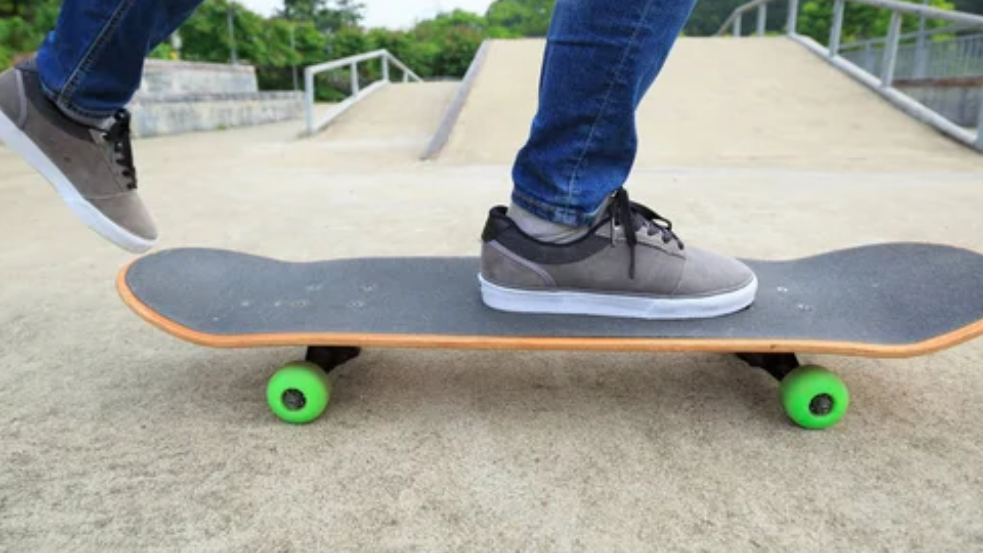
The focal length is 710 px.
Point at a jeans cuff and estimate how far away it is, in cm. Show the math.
Location: (553, 211)
Edges: (510, 197), (592, 222)
Span in pixels = √((592 − 510)² + (222 − 197)²) = 86 px
True span ≈ 8.0 cm
Depth = focal length × true span ÷ span in pixels = 710 × 8.0 ÷ 86 = 66.0 cm
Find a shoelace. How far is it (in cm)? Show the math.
Location: (637, 222)
Edges: (613, 203), (685, 248)
Span in pixels = √((685 − 613)² + (248 − 203)²) = 85 px
True span ≈ 8.1 cm
Depth = focal length × true span ÷ span in pixels = 710 × 8.1 ÷ 85 = 67.7 cm
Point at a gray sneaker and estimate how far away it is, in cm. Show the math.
Location: (611, 269)
Edges: (482, 261), (756, 279)
Span in pixels = √((756 − 482)² + (279 − 261)²) = 275 px
True span ≈ 25.8 cm
Depth = focal length × true span ÷ span in pixels = 710 × 25.8 ÷ 275 = 66.6 cm
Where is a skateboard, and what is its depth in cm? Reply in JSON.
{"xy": [455, 312], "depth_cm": 66.7}
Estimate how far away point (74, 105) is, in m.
0.679
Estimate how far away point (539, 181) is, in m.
0.663
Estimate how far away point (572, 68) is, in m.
0.619
